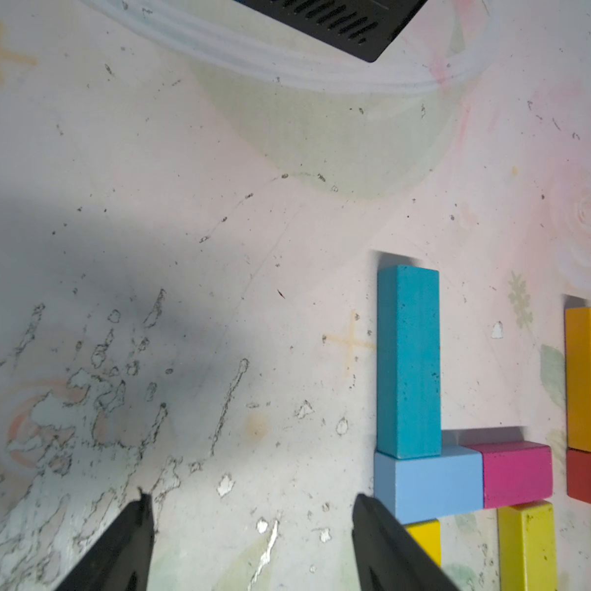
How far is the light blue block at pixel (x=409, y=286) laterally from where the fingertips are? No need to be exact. Right 77mm.
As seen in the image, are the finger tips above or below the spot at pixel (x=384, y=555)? Above.
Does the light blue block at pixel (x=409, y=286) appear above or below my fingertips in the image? Above.
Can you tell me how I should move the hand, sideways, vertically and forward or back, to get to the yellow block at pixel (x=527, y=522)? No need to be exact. Right 153mm, down 96mm and forward 53mm.
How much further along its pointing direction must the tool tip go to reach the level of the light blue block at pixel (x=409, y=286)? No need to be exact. Roughly 90mm.
